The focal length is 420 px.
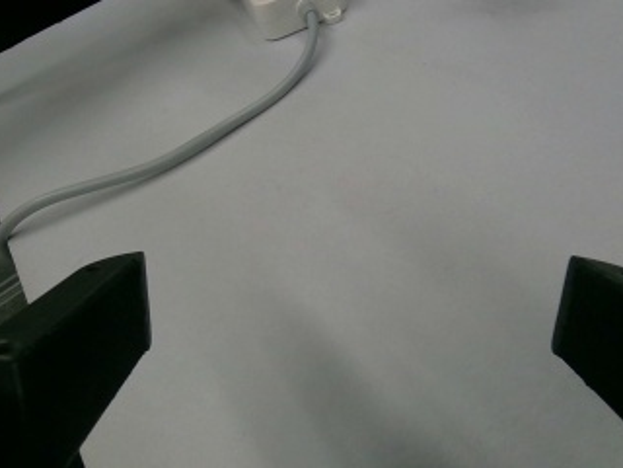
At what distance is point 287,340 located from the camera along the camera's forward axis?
0.550 feet

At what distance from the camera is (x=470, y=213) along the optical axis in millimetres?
182

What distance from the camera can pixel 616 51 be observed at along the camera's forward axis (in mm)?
218

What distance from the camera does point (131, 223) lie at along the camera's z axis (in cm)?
23.2

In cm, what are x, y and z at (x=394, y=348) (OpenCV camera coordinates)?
(3.0, 4.2, 15.5)

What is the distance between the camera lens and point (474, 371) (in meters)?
0.143

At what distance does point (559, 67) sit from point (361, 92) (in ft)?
0.346

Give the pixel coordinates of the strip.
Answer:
(273, 14)

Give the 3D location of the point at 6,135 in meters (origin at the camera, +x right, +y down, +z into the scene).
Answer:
(-0.243, -0.079, 0.333)

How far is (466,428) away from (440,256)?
0.065 meters

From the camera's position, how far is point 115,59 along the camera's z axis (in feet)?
1.210

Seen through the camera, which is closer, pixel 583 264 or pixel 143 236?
pixel 583 264

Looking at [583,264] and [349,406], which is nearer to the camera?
[583,264]

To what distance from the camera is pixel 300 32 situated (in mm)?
315

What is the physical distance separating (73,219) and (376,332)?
0.626ft

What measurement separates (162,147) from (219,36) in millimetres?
133

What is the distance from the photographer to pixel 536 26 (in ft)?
0.813

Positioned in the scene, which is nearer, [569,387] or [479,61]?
[569,387]
